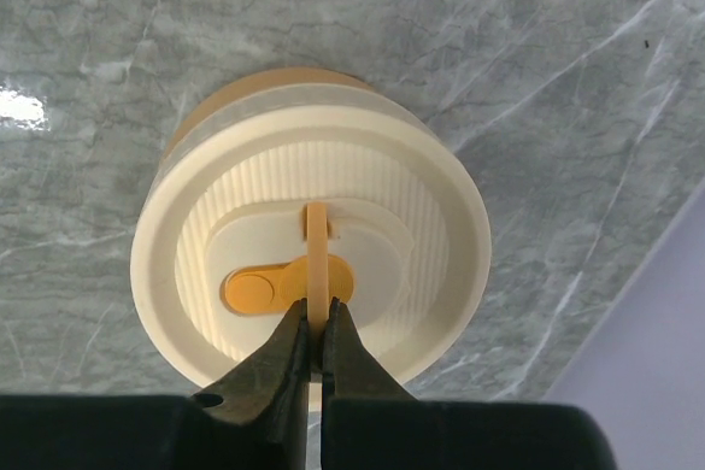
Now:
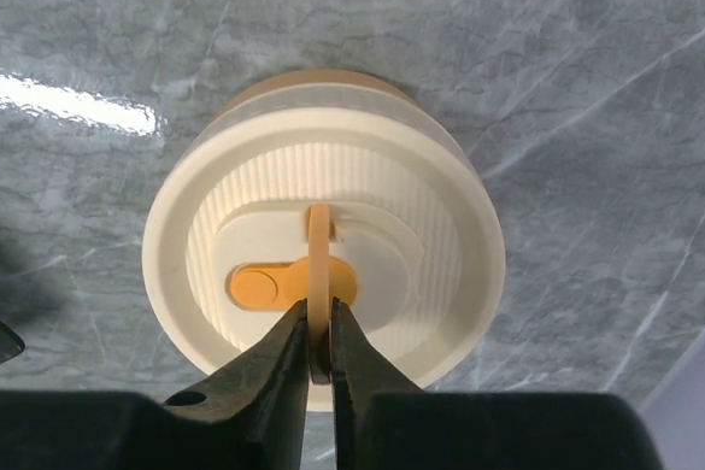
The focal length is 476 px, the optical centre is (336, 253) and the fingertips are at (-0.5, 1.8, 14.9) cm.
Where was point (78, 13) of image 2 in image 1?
out of view
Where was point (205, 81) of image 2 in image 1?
[142, 64]
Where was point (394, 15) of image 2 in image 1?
[342, 3]
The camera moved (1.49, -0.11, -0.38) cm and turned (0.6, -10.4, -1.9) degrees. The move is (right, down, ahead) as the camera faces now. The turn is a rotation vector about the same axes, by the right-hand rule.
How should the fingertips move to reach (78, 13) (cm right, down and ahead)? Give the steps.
Match in image 1: out of view, so can't triangulate
Depth by eye ≈ 16.8 cm
Right of the camera ≈ -9.2 cm
Down from the camera ≈ -8.6 cm
Offset = (right, down, depth) - fingertips = (-9.2, -8.6, 16.8) - (-0.5, 1.8, 14.9) = (-8.7, -10.4, 1.9) cm
Between the fingers? no
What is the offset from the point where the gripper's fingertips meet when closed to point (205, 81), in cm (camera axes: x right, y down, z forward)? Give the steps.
Match in image 1: (142, 64)
Lens distortion: small
Corrected for the turn = (142, 64) rotated by (-0.6, 10.4, 1.9) degrees = (243, 75)
Parallax in x = 243 - 205 = 38 px
Pixels from centre = 243 - 336 = -93 px
Depth = (focal length × move right - pixels from centre × move ahead) / parallax = (476 × 1.49 - (-93) × (-0.38)) / 38 = (709.24 - 35.34) / 38 = 673.9 / 38 = 17.7 cm
Right of the camera = (x - centre x) × depth / focal length = (205 - 336) × 17.7 / 476 = -4.9 cm
Down from the camera = (y - centre y) × depth / focal length = (81 - 253) × 17.7 / 476 = -6.4 cm
Offset = (right, down, depth) - fingertips = (-4.9, -6.4, 17.7) - (-0.5, 1.8, 14.9) = (-4.4, -8.2, 2.8) cm
Between the fingers? no
